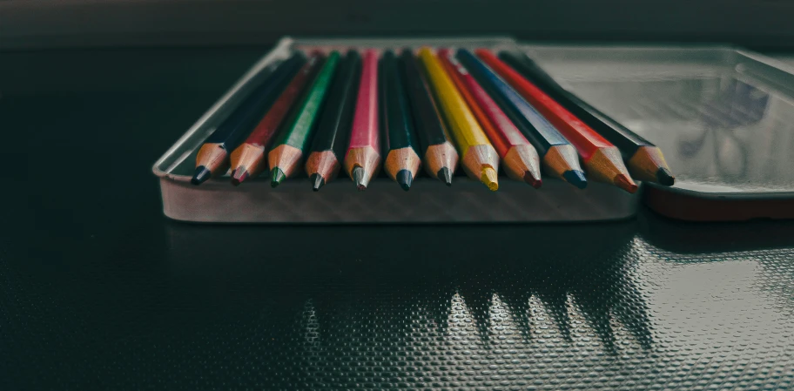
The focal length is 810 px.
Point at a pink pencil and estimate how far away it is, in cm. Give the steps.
Position in the image: (366, 127)
Edge pixels: (360, 190), (371, 49)
Span in pixels = sqrt((371 - 360)^2 + (190 - 49)^2) = 141 px
True span: about 3.7 cm
Distance = focal length * true span / span in pixels = 810 * 3.7 / 141 = 21.3 cm
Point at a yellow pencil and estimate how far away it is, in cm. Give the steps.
Position in the image: (462, 124)
Edge pixels: (422, 48), (495, 189)
Span in pixels = sqrt((495 - 422)^2 + (189 - 48)^2) = 159 px
True span: about 4.3 cm
Distance = focal length * true span / span in pixels = 810 * 4.3 / 159 = 21.9 cm
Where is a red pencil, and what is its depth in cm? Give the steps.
Position in the image: (570, 127)
Edge pixels: (478, 49), (635, 190)
Span in pixels = sqrt((635 - 478)^2 + (190 - 49)^2) = 211 px
True span: about 5.5 cm
Distance = focal length * true span / span in pixels = 810 * 5.5 / 211 = 21.1 cm
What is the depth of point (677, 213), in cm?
21.4
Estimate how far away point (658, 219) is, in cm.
21.6
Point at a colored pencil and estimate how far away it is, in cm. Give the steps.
Position in the image: (598, 121)
Edge pixels: (502, 51), (673, 182)
Span in pixels = sqrt((673 - 502)^2 + (182 - 51)^2) = 215 px
True span: about 5.8 cm
Distance = focal length * true span / span in pixels = 810 * 5.8 / 215 = 21.9 cm
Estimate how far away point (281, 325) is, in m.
0.177
